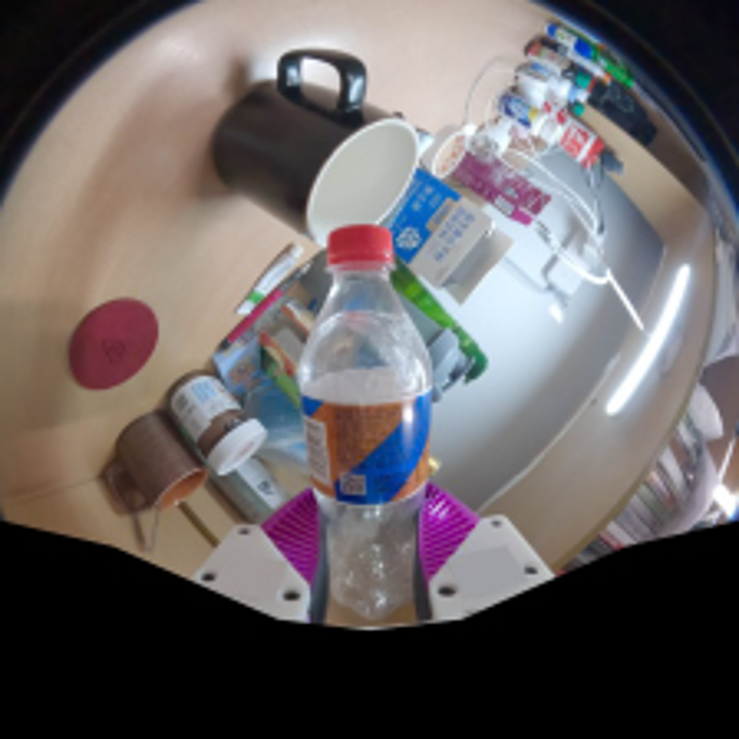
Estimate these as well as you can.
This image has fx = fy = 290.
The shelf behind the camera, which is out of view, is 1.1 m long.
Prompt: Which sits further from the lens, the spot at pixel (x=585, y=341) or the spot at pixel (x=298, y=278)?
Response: the spot at pixel (x=585, y=341)

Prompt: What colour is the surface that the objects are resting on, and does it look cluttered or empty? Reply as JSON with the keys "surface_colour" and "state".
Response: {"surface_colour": "beige", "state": "cluttered"}

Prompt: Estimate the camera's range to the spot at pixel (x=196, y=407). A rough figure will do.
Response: approx. 28 cm

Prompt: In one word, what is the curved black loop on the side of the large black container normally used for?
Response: Holding

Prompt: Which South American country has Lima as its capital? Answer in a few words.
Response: Peru

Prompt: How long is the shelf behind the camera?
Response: The shelf behind the camera is 1.1 m long.

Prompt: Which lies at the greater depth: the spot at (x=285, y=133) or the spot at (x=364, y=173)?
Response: the spot at (x=364, y=173)

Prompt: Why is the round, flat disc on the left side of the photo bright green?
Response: The round, flat disc isn't bright green; it is dark red.

